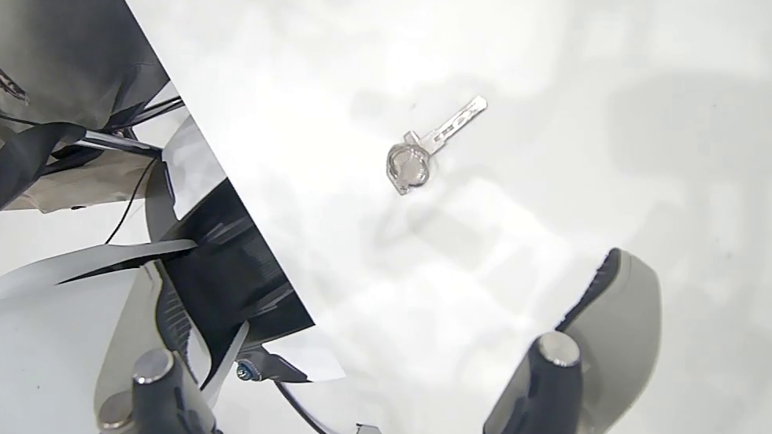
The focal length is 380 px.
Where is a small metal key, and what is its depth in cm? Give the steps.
Pixel: (408, 159)
Edge pixels: (391, 182), (478, 95)
Size in the image = √((478 - 391)² + (182 - 95)²) = 123 px
True size ≈ 6.5 cm
Depth = focal length × true size / size in the image = 380 × 6.5 / 123 = 20.1 cm
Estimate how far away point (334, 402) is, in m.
1.370
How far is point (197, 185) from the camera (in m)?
0.697
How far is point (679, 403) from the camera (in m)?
0.187
